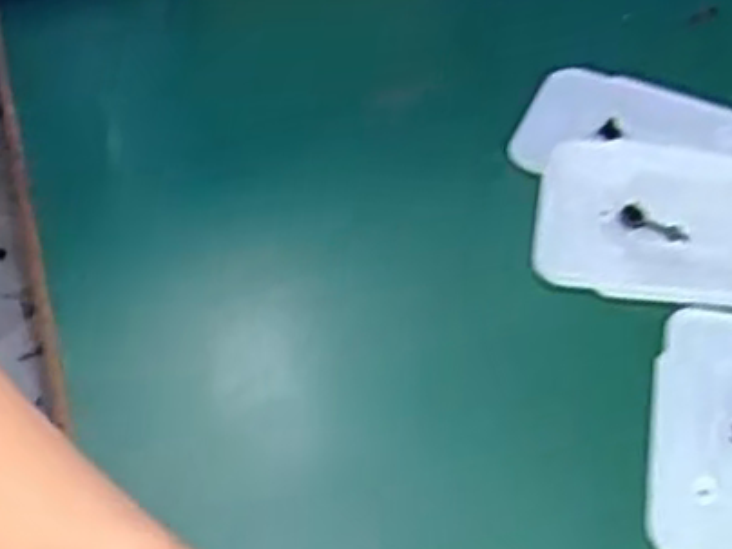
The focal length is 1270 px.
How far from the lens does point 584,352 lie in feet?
0.99

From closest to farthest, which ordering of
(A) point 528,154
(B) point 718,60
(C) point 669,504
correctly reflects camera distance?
(C) point 669,504
(A) point 528,154
(B) point 718,60

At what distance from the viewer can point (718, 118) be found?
34.4cm

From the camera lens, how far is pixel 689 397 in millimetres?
289

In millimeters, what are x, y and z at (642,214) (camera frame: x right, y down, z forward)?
(69, -15, 321)

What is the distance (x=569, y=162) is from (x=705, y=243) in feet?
0.14

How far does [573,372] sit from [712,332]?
0.04m

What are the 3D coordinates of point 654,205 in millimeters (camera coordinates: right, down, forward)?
(73, -17, 322)

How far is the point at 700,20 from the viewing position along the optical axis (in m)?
0.39

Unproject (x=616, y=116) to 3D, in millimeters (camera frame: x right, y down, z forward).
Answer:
(68, -43, 346)

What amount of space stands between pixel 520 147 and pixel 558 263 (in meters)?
0.04

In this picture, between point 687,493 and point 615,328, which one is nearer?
point 687,493

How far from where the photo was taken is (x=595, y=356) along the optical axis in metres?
0.30

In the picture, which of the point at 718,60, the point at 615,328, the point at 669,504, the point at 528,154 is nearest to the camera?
the point at 669,504

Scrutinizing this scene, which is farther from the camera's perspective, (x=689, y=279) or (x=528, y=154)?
(x=528, y=154)

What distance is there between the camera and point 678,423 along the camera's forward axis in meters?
0.28

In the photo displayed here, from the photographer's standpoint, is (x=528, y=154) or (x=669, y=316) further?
(x=528, y=154)

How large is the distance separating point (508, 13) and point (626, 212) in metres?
0.12

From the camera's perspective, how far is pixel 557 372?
0.30 meters

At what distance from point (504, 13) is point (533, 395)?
6.54 inches

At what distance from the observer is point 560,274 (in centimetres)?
31.5

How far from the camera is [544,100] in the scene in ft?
1.17
